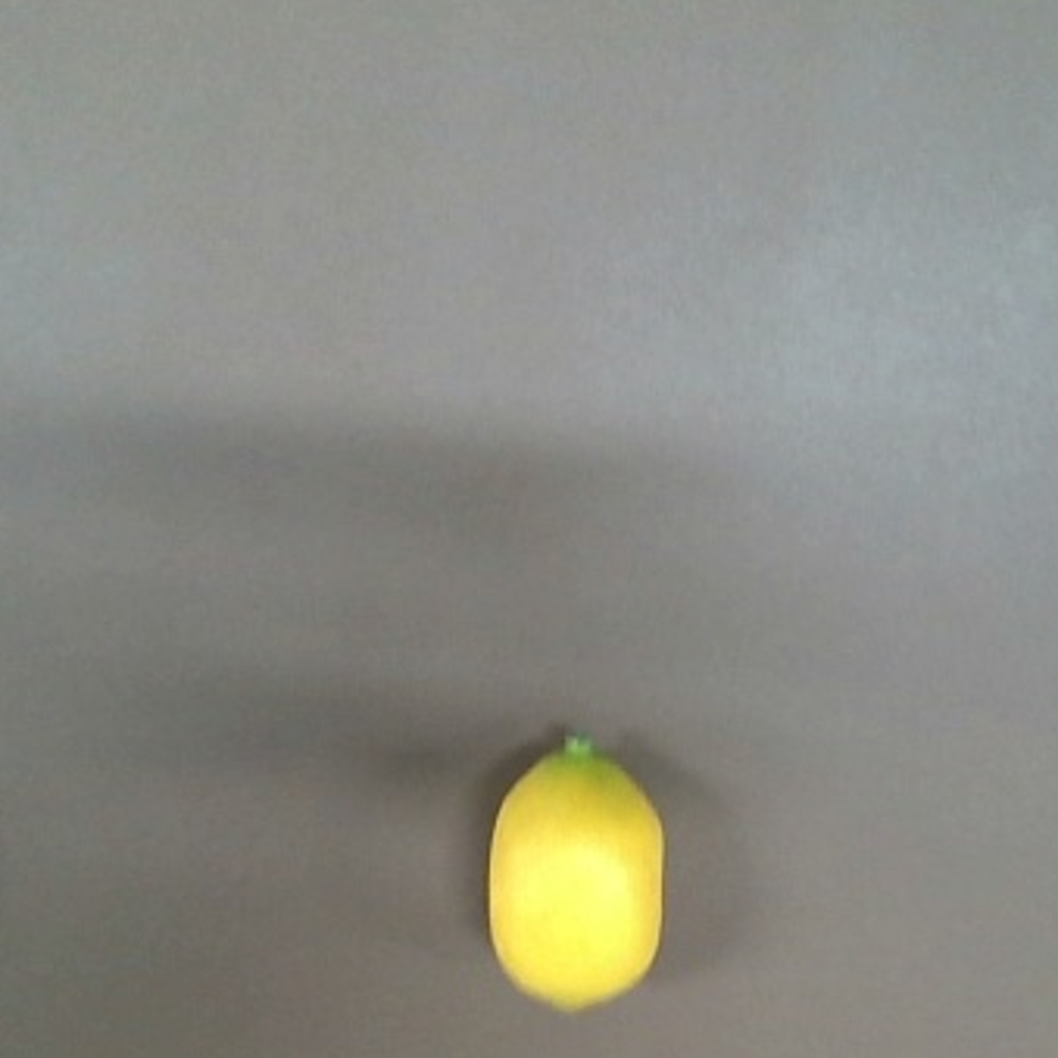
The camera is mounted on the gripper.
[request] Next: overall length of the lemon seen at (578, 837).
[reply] Tip to tip, the lemon seen at (578, 837) measures about 9.2 centimetres.
